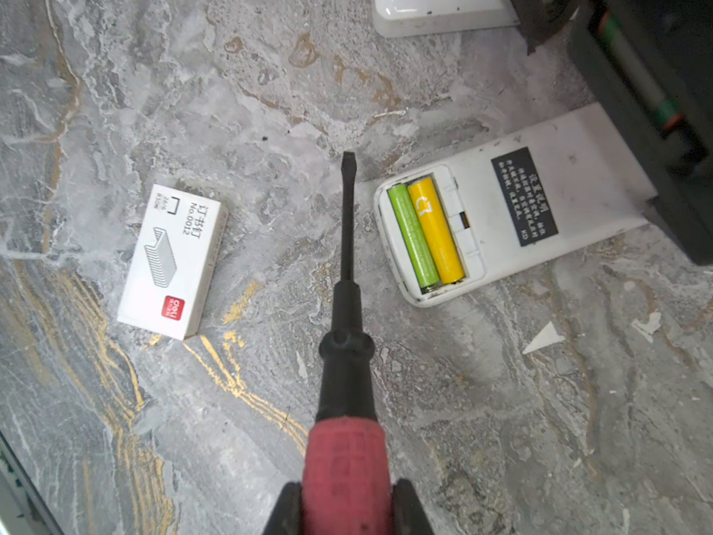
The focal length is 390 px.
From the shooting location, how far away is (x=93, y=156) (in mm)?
179

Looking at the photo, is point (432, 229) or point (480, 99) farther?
point (480, 99)

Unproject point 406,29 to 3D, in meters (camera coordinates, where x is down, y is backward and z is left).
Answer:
(-0.106, -0.188, -0.023)

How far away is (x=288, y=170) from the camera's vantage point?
0.182m

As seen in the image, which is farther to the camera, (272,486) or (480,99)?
(480,99)

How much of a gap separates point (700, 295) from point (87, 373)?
283 millimetres

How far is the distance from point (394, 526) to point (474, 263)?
109 mm

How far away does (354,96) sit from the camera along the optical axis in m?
0.188

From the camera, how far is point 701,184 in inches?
3.82

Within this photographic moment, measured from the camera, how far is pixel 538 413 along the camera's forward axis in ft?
0.575

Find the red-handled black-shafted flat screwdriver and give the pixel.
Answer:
(348, 303)

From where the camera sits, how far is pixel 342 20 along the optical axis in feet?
0.628

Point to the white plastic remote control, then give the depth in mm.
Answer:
(529, 208), 168 mm

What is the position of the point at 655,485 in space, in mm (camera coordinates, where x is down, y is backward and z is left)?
(92, -174, -134)

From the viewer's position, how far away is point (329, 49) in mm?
190

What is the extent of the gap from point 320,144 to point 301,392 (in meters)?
0.109

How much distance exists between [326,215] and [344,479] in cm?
12.1

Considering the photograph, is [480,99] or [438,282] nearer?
[438,282]

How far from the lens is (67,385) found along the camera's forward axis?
6.61 inches
